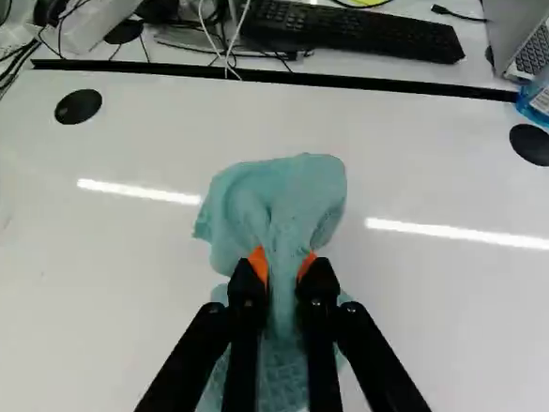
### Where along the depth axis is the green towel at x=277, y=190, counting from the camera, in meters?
0.149 m.

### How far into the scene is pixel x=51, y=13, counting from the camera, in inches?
18.7 in.

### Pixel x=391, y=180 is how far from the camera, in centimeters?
34.8 cm.

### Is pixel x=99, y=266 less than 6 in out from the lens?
Nope.

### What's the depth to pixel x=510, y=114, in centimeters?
39.5 cm.

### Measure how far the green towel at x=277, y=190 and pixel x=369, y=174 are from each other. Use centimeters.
25.6 cm.

